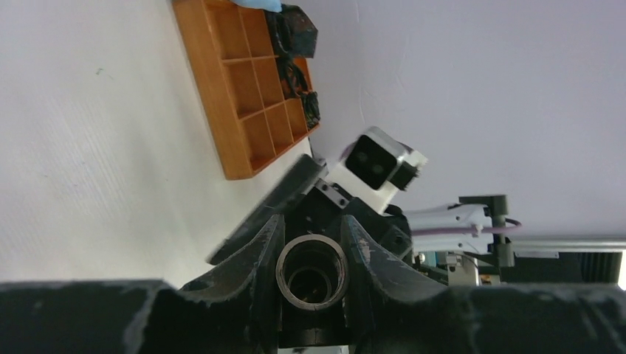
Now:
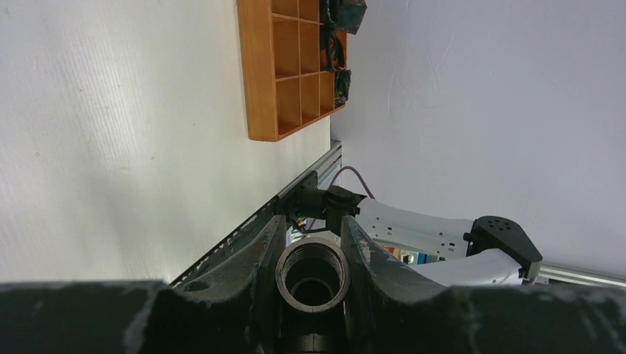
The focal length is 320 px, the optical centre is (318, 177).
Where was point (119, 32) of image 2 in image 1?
[74, 114]
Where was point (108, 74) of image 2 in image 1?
[69, 155]
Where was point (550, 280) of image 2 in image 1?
[559, 253]
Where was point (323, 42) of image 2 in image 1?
[282, 72]
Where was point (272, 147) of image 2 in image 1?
[250, 183]
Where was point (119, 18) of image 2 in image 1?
[72, 101]
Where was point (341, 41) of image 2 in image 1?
[300, 67]
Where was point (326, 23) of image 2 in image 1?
[281, 55]
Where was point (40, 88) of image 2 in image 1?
[3, 184]
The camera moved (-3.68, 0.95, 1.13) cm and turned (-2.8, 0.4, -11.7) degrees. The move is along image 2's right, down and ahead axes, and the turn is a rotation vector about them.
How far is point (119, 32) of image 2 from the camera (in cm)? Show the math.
Same point in image 1: (74, 114)
Lens distortion: small
With the camera's turn undone = (74, 114) rotated by (2.8, -0.4, 11.7) degrees = (87, 48)
Parallax in x = 87 − 119 = -32 px
Pixels from centre = 87 − 318 = -231 px
Depth = (focal length × move right − pixels from centre × move ahead) / parallax = (320 × (-3.68) − (-231) × 1.13) / (-32) = (-1177.6 − (-261.03)) / (-32) = -916.57 / (-32) = 28.6 cm
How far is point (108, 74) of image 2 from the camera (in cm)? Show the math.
Same point in image 1: (69, 155)
Lens distortion: small
With the camera's turn undone = (69, 155) rotated by (2.8, -0.4, 11.7) degrees = (75, 88)
Parallax in x = 75 − 108 = -33 px
Pixels from centre = 75 − 318 = -243 px
Depth = (focal length × move right − pixels from centre × move ahead) / parallax = (320 × (-3.68) − (-243) × 1.13) / (-33) = (-1177.6 − (-274.59)) / (-33) = -903.01 / (-33) = 27.4 cm
